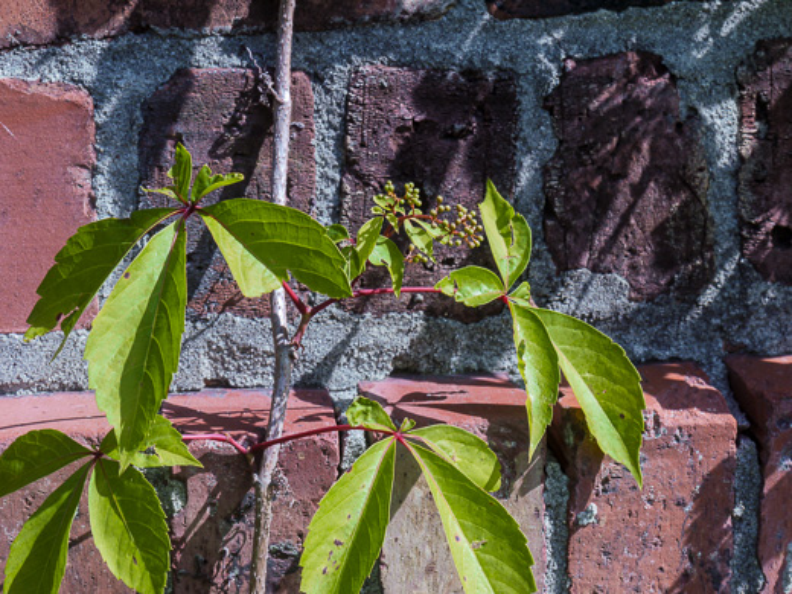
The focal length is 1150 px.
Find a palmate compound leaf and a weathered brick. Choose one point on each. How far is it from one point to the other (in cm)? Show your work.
Palmate compound leaf: at (140, 340), depth ≈ 37.7 cm
Weathered brick: at (430, 157), depth ≈ 49.8 cm
Offset in the image plane ≈ 12.4 cm
Depth offset = 49.8 − 37.7 = 12.1 cm
Straight-line distance = √(offset in the image plane² + depth offset²) = √(12.4² + 12.1²) = 17.3 cm
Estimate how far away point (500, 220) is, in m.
0.455
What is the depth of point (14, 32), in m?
0.487
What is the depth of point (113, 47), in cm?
48.9
